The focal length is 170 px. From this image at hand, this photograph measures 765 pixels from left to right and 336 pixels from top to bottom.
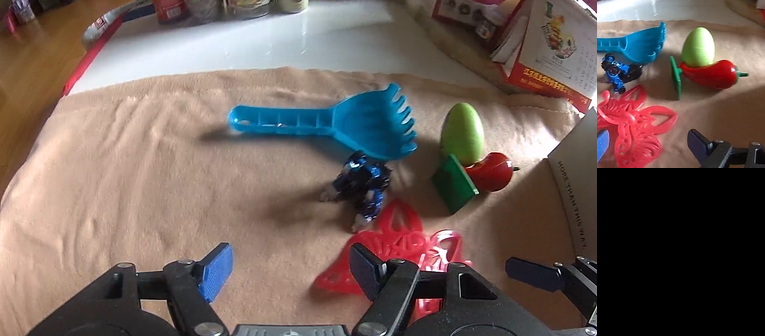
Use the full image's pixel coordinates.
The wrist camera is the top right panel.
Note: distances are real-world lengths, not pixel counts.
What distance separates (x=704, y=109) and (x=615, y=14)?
350mm

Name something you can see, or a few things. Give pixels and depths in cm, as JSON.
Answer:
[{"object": "blue toy rake scoop", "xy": [629, 44], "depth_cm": 31.3}, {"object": "red plastic butterfly cutout", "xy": [635, 129], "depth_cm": 20.1}, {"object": "red chili pepper", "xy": [713, 76], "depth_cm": 22.8}, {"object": "green egg", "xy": [698, 47], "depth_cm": 24.0}]

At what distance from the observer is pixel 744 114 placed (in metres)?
0.223

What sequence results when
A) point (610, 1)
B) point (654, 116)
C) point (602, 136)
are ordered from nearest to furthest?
point (602, 136), point (654, 116), point (610, 1)

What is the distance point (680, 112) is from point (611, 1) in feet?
1.431

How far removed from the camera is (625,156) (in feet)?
0.590

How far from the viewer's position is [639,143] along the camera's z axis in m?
0.192

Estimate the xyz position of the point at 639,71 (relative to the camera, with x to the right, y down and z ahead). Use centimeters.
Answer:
(-6.6, -2.0, 26.1)

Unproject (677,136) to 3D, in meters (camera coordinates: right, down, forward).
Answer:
(-0.004, 0.066, 0.208)

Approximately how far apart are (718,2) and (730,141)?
1.198 ft

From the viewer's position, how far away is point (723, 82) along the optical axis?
22.9cm

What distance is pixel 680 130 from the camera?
21.2cm

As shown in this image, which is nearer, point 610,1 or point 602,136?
point 602,136

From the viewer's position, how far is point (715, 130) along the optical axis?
21.1 cm

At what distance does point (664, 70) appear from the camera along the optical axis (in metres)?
0.271

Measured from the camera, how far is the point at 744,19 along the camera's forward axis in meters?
0.369

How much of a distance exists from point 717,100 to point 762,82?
88 mm

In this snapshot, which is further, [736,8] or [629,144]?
[736,8]
